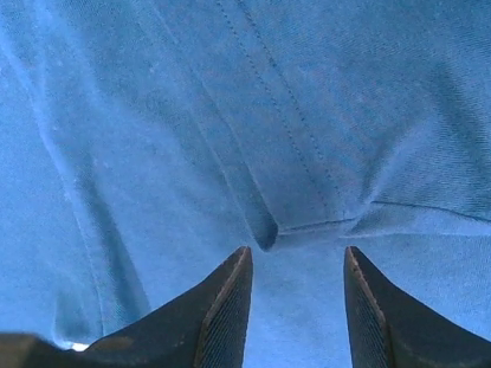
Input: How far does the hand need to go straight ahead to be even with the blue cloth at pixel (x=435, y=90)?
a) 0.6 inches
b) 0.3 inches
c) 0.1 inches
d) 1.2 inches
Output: d
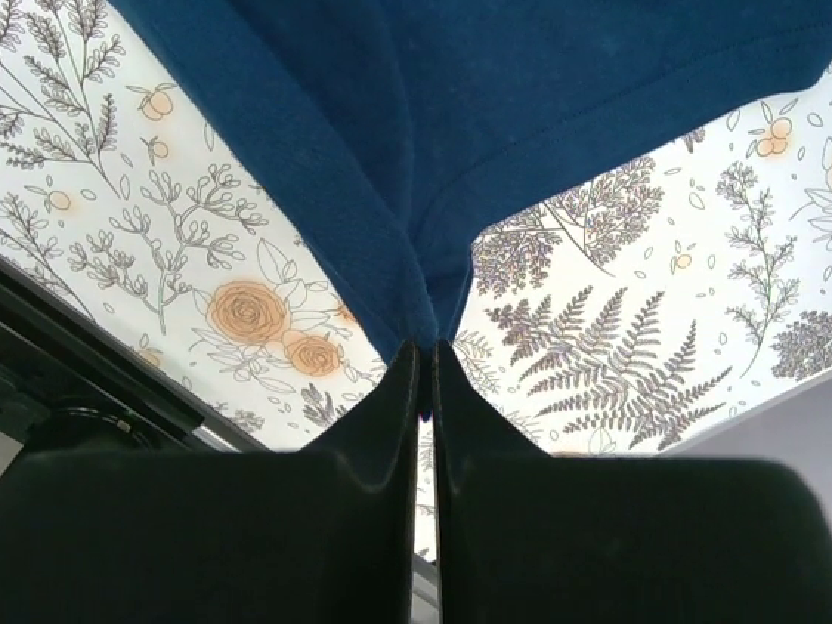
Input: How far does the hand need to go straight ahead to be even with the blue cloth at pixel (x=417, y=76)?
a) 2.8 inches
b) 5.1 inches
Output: b
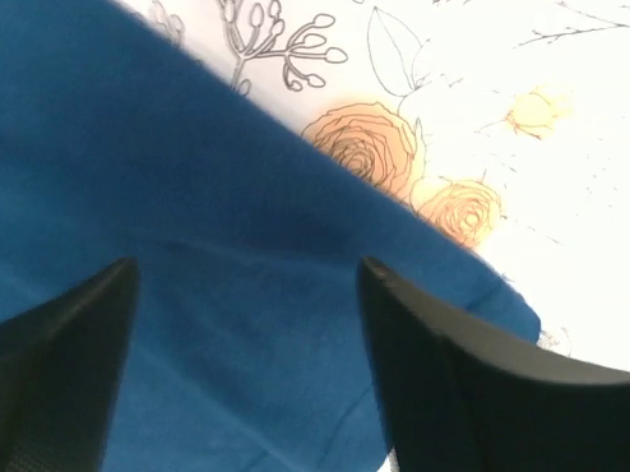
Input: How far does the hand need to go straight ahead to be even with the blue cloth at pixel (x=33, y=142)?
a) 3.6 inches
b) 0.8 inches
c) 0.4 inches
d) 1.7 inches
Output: b
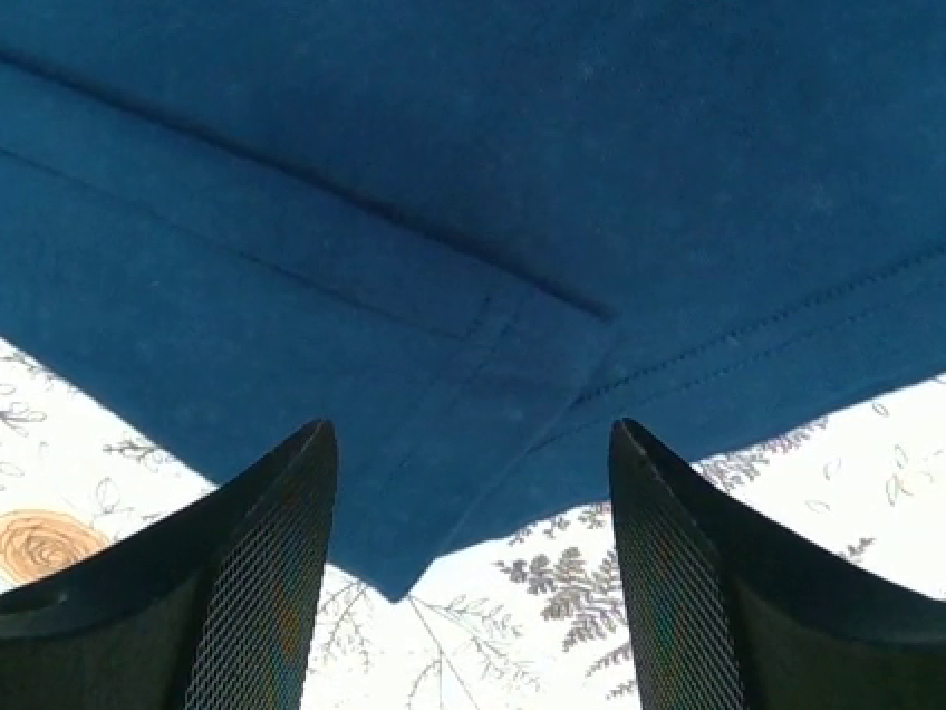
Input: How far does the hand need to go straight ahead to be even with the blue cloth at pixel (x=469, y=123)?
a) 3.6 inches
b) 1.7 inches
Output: b
